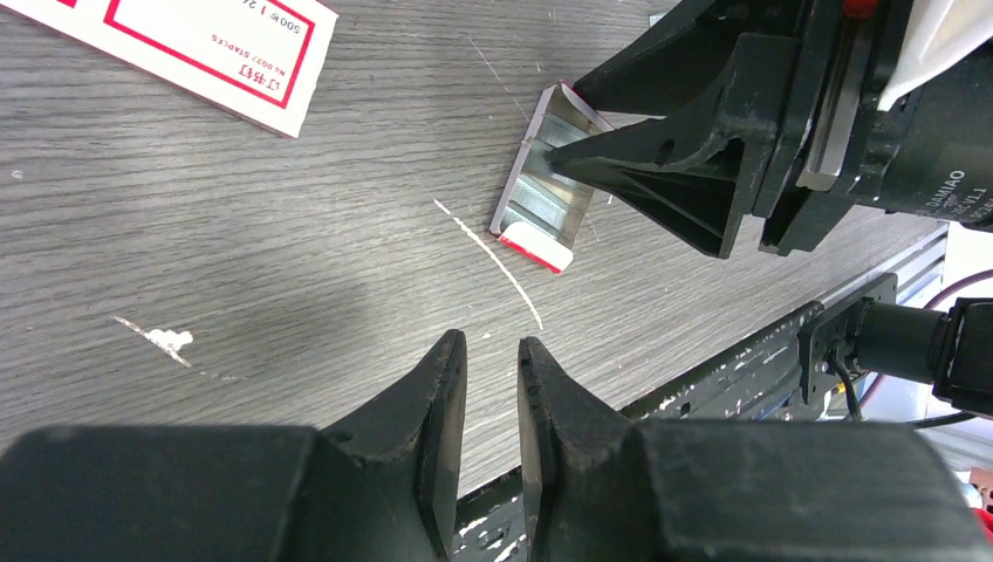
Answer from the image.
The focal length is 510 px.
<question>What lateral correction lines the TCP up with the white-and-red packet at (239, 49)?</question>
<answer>left: 65 millimeters</answer>
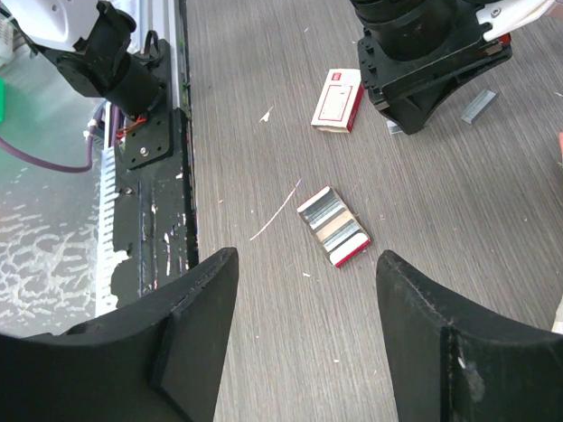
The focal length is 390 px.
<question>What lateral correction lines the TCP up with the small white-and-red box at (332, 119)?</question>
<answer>right: 24 millimeters</answer>
